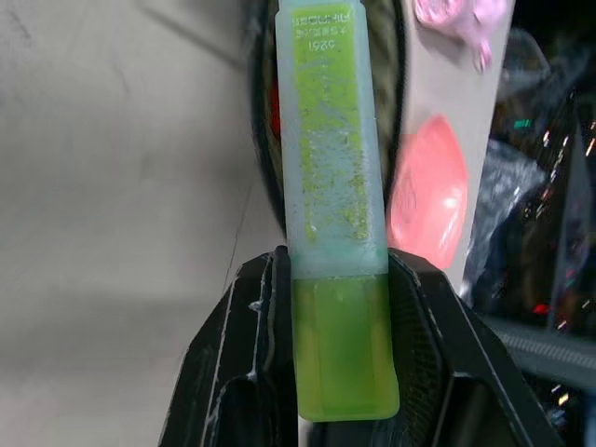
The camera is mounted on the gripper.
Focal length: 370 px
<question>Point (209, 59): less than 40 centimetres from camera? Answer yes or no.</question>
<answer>yes</answer>
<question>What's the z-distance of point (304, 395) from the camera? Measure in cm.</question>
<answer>8.7</answer>
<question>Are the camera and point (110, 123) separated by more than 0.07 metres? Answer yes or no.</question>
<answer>yes</answer>
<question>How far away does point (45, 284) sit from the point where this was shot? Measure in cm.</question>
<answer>14.5</answer>
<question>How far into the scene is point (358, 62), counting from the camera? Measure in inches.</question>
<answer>3.8</answer>
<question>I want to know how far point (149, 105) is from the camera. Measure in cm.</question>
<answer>17.4</answer>
